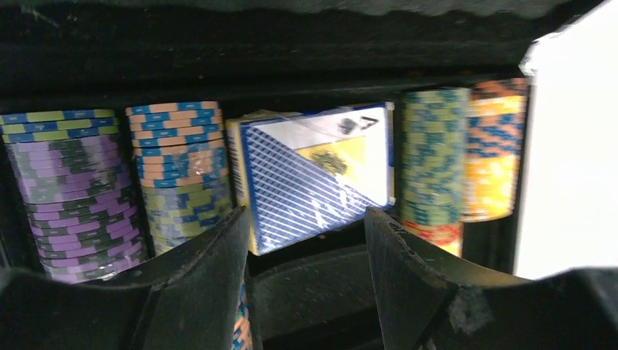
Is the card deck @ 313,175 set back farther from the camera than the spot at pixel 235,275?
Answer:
Yes.
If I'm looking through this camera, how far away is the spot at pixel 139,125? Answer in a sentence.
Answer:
The camera sees the spot at pixel 139,125 at a depth of 13 cm.
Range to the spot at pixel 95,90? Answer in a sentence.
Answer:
The spot at pixel 95,90 is at a depth of 12 cm.
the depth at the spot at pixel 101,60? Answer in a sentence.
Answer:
The camera sees the spot at pixel 101,60 at a depth of 12 cm.
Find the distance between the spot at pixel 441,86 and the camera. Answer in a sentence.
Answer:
In this image, the depth of the spot at pixel 441,86 is roughly 18 cm.
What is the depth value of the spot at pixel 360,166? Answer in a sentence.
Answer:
The depth at the spot at pixel 360,166 is 18 cm.
